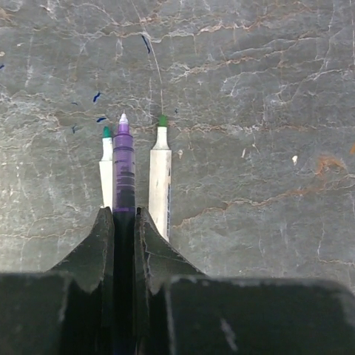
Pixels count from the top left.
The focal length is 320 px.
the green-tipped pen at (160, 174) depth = 19.4 cm
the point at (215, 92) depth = 19.8 cm
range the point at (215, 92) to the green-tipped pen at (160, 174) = 6.0 cm
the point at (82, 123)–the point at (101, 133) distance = 1.3 cm
